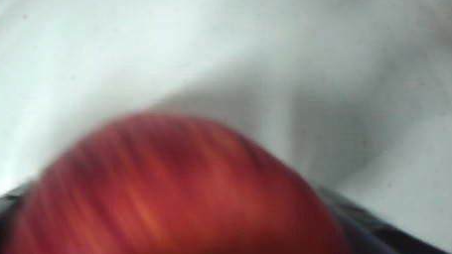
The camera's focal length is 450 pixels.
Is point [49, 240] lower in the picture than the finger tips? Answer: Yes
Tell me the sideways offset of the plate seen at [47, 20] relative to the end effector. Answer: Left by 1.3 inches
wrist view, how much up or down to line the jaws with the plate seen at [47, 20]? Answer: Up by 2.0 inches
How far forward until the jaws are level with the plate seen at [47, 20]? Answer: 0.2 inches
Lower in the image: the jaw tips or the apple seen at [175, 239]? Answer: The apple seen at [175, 239]
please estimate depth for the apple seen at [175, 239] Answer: 2.9 inches
